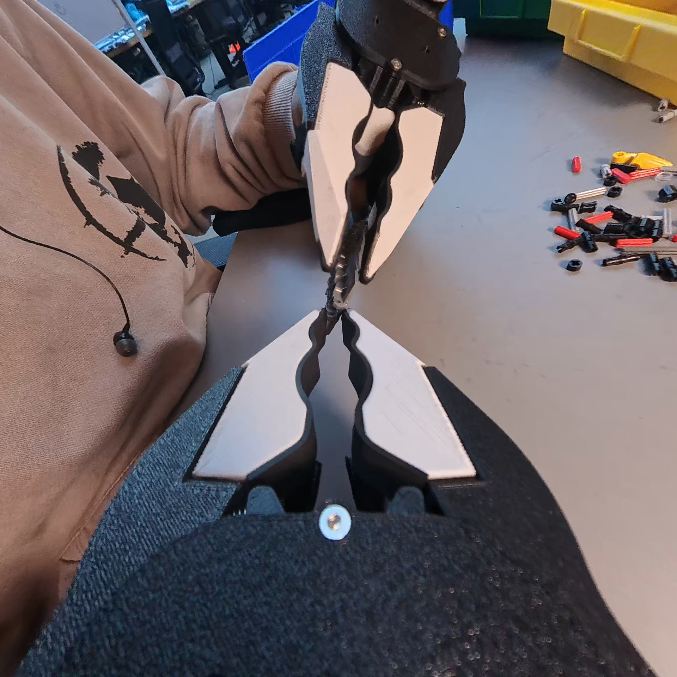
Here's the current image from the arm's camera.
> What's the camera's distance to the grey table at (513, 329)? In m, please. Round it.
0.18 metres
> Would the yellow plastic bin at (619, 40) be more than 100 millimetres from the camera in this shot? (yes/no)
yes
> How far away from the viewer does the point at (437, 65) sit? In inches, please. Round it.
6 inches
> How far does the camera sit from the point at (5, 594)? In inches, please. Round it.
7 inches
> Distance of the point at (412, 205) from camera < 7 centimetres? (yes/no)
no
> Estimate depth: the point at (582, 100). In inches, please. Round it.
11 inches
